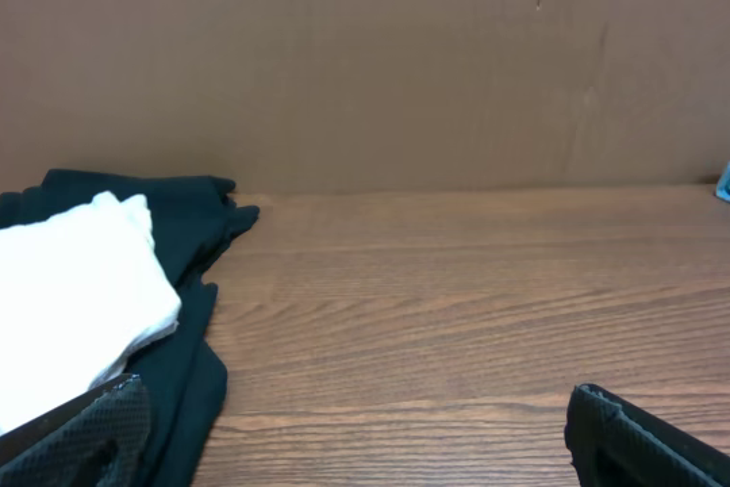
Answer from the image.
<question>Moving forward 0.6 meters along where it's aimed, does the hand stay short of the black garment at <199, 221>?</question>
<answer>No</answer>
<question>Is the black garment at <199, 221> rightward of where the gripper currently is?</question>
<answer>No</answer>
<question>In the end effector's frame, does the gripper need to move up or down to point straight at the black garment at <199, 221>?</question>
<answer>Down</answer>
